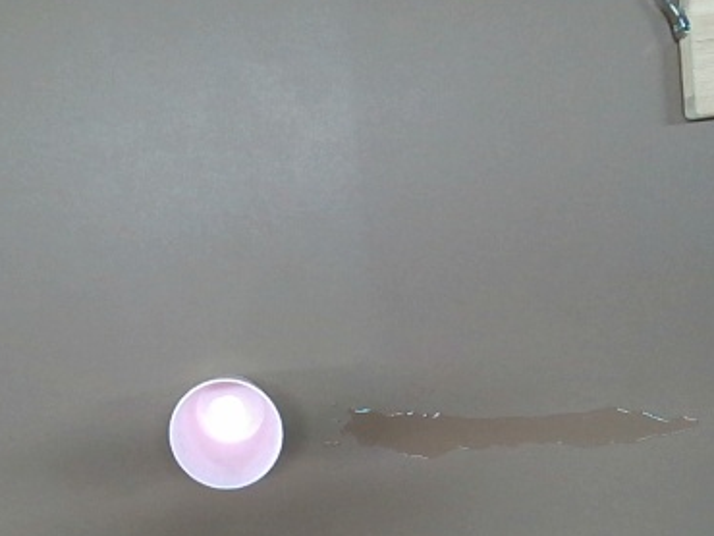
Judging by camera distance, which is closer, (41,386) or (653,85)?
(41,386)

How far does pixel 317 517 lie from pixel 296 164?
0.910ft

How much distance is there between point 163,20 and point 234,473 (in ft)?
1.112

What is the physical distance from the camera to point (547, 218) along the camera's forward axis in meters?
0.605

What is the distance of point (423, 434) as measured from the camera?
0.594m

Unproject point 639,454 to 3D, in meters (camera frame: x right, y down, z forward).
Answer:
(0.226, 0.151, 0.619)

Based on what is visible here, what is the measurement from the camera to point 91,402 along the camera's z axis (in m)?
0.555

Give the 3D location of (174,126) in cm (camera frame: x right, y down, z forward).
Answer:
(-13.7, -10.6, 56.3)

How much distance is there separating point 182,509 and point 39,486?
11.5cm

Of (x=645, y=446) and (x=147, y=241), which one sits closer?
(x=147, y=241)

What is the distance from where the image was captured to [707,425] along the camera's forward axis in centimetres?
62.7

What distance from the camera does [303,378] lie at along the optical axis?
0.580 meters

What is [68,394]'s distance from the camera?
0.553 metres

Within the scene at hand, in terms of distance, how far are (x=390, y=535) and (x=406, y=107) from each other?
0.335 meters

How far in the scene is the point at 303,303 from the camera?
22.78 inches

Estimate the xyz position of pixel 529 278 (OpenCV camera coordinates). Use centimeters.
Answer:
(13.2, 1.0, 60.4)

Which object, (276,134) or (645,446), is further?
(645,446)

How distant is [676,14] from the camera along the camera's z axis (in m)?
0.613

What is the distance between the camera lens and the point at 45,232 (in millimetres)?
549

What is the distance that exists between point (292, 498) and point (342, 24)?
36.5 centimetres

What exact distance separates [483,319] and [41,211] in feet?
1.147
